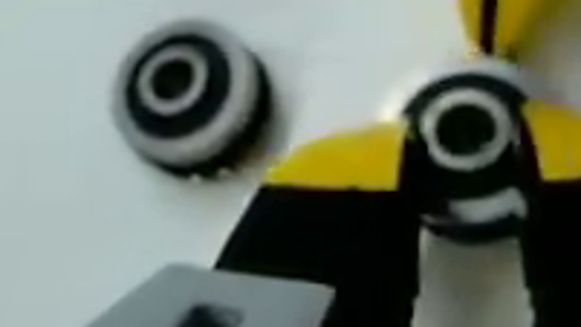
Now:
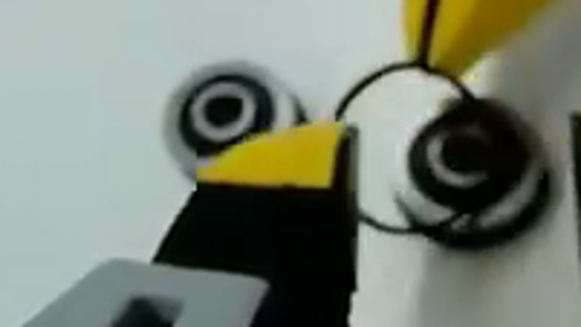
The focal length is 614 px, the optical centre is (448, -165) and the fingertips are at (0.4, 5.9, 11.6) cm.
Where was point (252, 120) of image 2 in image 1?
[204, 88]
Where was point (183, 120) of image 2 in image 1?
[130, 94]
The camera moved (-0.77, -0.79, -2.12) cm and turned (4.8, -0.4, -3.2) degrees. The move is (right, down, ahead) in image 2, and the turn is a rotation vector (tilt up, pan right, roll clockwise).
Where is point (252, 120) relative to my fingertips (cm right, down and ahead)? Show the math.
In image 1: (204, 88)
Lens distortion: too large to triangulate
Depth by eye ≈ 15.8 cm
Right of the camera ≈ -5.7 cm
Down from the camera ≈ 8.2 cm
Offset = (right, down, depth) - fingertips = (-5.7, 8.2, 15.8) - (0.4, 5.9, 11.6) = (-6.1, 2.3, 4.2) cm
Between the fingers? no
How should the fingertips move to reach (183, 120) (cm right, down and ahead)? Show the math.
In image 1: (130, 94)
Lens distortion: too large to triangulate
Depth by eye ≈ 15.7 cm
Right of the camera ≈ -7.9 cm
Down from the camera ≈ 8.5 cm
Offset = (right, down, depth) - fingertips = (-7.9, 8.5, 15.7) - (0.4, 5.9, 11.6) = (-8.3, 2.6, 4.1) cm
Between the fingers? no
